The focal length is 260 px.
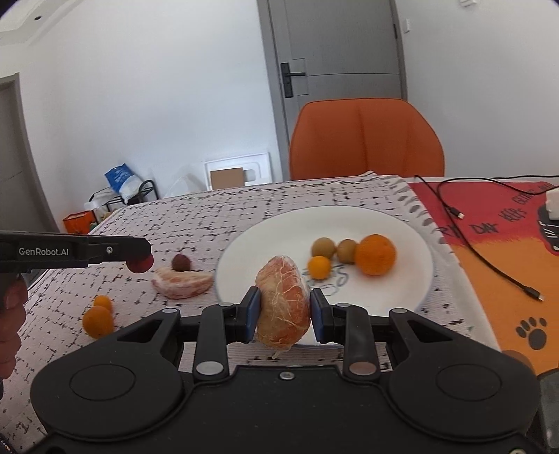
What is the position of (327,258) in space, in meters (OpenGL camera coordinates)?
(0.040, -0.028, -0.259)

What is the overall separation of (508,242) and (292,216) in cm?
31.3

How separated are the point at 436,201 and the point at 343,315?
15.06 inches

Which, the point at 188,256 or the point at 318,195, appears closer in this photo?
the point at 188,256

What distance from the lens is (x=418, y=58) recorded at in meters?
1.114

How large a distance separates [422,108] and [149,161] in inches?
76.48

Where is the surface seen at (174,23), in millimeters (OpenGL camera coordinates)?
(-780, 1430, -1251)

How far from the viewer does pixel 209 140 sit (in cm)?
169.4

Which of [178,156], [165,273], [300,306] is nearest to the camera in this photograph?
[300,306]

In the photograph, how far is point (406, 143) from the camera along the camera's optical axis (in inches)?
28.11

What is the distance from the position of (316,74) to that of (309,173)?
43.46 inches

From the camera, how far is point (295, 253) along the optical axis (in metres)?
0.301

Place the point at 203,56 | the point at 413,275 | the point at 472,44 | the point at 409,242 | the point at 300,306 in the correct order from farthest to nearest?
the point at 203,56
the point at 472,44
the point at 409,242
the point at 413,275
the point at 300,306

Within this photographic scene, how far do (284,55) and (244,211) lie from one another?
56.01 inches

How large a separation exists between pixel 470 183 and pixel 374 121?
15.52 inches

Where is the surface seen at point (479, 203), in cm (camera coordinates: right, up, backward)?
(34.3, 4.9, -37.0)

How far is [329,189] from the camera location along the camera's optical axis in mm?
474

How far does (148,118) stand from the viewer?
1.610m

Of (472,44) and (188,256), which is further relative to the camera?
(472,44)

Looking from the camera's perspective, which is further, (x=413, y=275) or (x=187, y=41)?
(x=187, y=41)

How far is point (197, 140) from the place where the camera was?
1.693 metres

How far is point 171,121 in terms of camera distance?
5.329 feet

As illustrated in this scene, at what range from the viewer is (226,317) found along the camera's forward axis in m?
0.094
